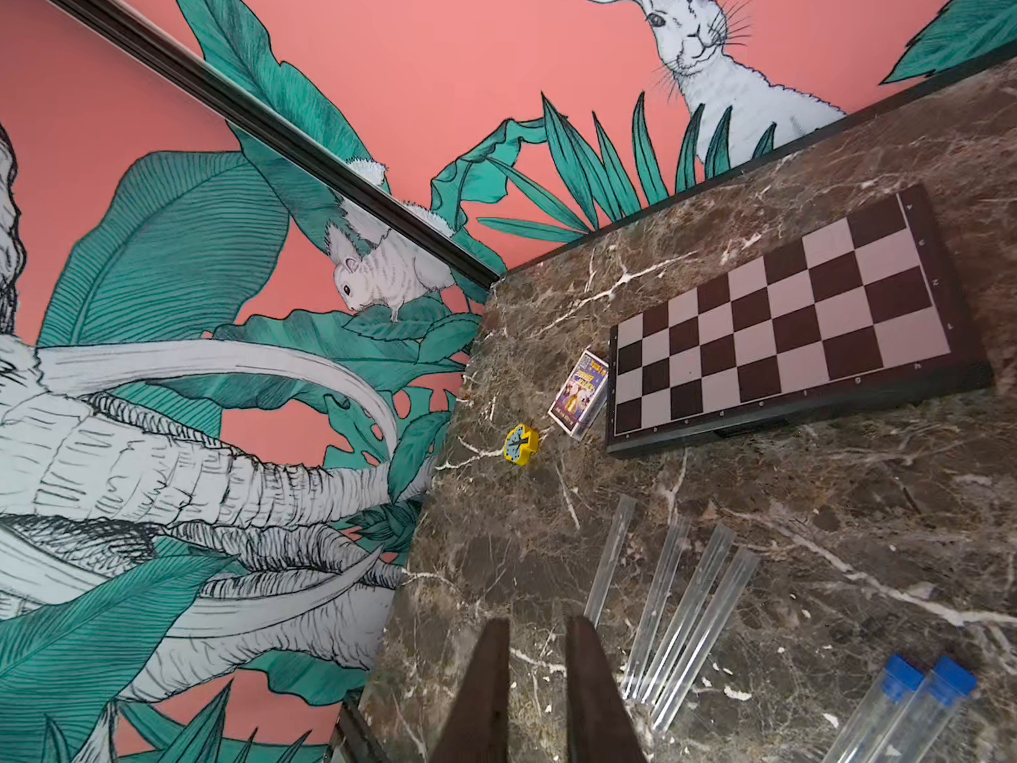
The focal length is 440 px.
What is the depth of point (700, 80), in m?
0.45
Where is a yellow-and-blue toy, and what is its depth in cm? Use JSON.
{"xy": [522, 438], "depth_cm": 58.1}
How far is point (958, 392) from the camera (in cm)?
27.5
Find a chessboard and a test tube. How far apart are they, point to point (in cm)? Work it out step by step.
Chessboard: at (832, 328), depth ≈ 32.3 cm
Test tube: at (744, 562), depth ≈ 32.9 cm
Gap across the image ≈ 17.4 cm
Depth gap = 32.9 - 32.3 = 0.6 cm
Straight-line distance = sqrt(gap across the image^2 + depth gap^2) = sqrt(17.4^2 + 0.6^2) = 17.4 cm
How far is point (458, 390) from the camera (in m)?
0.86
